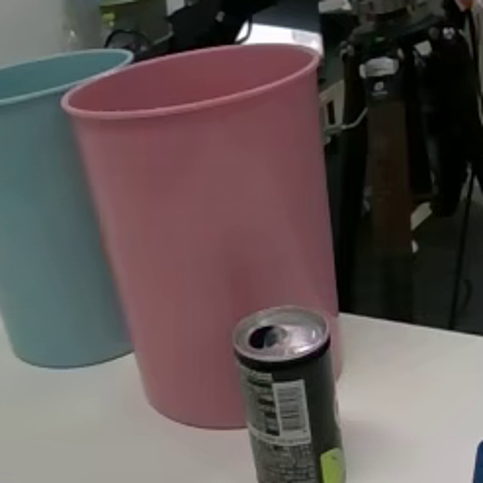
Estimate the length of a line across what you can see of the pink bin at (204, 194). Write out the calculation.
Actual size ≈ 14.1 cm
Edges: (112, 267), (326, 205)
Size in the image = √((326 - 112)² + (267 - 205)²) = 223 px
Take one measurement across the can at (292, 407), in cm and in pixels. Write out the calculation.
Actual size ≈ 4.7 cm
Edges: (247, 413), (335, 402)
Size in the image = √((335 - 247)² + (413 - 402)²) = 89 px
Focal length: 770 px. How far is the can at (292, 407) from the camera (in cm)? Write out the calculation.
Depth = focal length · actual size / size in the image = 770 · 4.7 / 89 = 40.7 cm
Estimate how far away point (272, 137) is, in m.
0.433
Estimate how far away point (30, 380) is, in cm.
61.3
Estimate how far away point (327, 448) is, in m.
0.421
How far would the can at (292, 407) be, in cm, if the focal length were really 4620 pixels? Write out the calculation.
Depth = focal length · actual size / size in the image = 4620 · 4.7 / 89 = 244.0 cm
